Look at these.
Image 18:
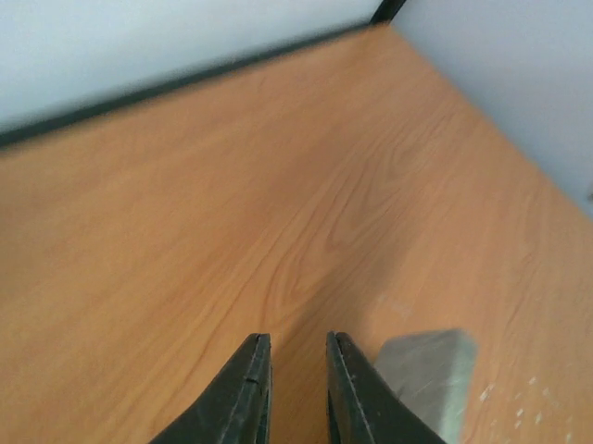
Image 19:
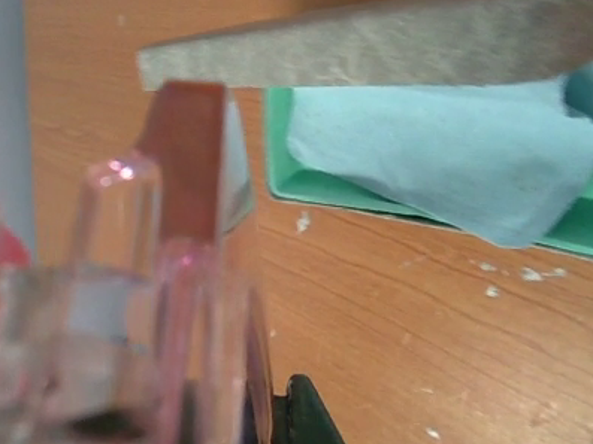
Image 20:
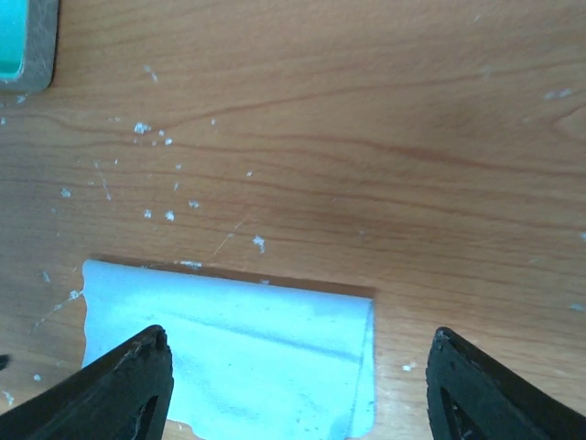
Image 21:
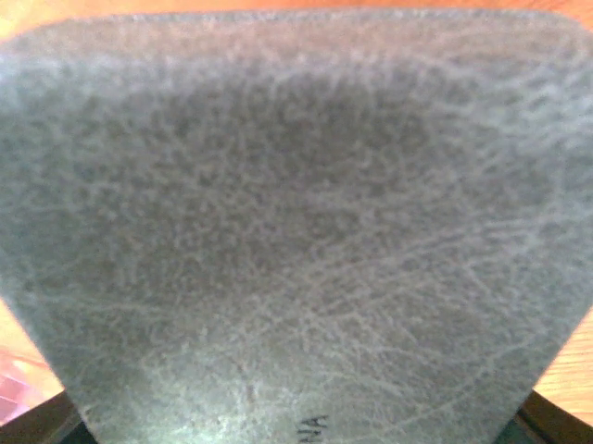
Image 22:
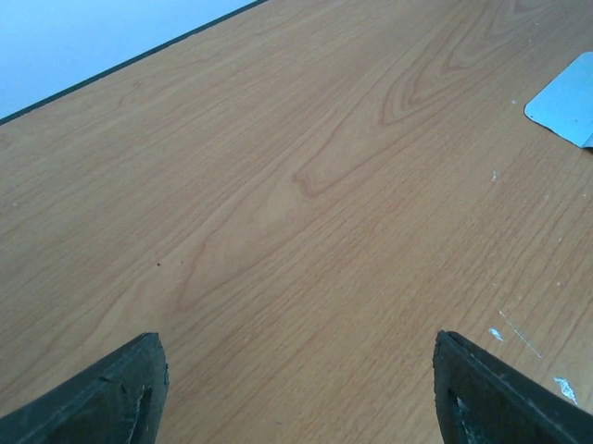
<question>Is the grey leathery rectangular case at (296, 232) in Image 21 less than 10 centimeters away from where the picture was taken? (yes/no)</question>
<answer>yes</answer>
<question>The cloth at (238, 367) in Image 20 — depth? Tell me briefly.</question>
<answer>Depth: 15.3 centimeters.</answer>
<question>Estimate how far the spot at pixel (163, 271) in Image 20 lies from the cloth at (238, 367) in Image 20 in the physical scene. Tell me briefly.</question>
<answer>About 5.5 centimeters, straight-line.</answer>
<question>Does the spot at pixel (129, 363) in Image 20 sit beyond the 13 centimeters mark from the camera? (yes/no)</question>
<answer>no</answer>
